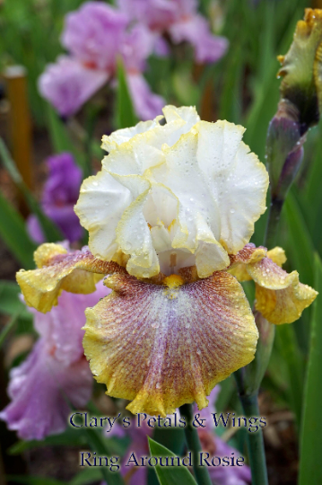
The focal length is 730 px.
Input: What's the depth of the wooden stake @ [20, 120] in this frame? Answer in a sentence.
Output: The estimated depth of the wooden stake @ [20, 120] from the camera is 107.0cm.
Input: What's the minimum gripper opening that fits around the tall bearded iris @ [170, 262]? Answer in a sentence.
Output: Measured across, the tall bearded iris @ [170, 262] comes to 14.5cm.
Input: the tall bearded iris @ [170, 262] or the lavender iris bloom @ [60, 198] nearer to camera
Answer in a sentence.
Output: Of the tall bearded iris @ [170, 262] and the lavender iris bloom @ [60, 198], the shallower in depth is the tall bearded iris.
